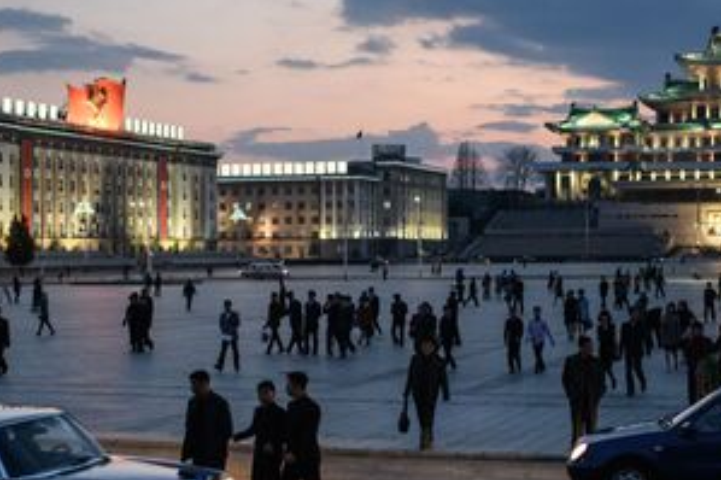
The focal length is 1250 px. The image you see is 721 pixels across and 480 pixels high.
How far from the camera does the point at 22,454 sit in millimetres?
9738

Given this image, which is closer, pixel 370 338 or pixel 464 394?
pixel 464 394

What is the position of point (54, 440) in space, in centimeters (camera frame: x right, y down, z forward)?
(-241, 159, 1013)

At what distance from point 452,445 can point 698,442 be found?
5.16 m

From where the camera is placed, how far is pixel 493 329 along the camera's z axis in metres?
38.7

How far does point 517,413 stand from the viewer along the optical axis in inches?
753

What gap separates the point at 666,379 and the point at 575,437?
30.3 feet

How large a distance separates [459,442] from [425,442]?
0.78 m

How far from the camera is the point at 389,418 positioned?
18.7 meters

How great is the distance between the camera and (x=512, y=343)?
83.5ft

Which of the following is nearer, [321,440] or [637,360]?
[321,440]

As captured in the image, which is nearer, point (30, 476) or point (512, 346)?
point (30, 476)

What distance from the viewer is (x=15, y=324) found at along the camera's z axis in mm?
44196

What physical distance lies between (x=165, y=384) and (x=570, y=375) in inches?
418

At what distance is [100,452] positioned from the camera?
33.9ft

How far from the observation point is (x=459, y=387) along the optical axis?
23.1m

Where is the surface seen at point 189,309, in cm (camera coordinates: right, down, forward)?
(-668, 277, 4998)

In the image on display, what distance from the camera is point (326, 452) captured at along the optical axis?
16.1 meters

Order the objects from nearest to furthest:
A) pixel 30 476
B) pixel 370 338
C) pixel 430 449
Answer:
pixel 30 476
pixel 430 449
pixel 370 338

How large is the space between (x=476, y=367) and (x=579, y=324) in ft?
27.9

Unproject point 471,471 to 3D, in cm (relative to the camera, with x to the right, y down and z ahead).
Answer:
(129, 271, 1449)

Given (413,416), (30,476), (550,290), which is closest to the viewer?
(30,476)

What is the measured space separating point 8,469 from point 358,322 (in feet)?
85.4
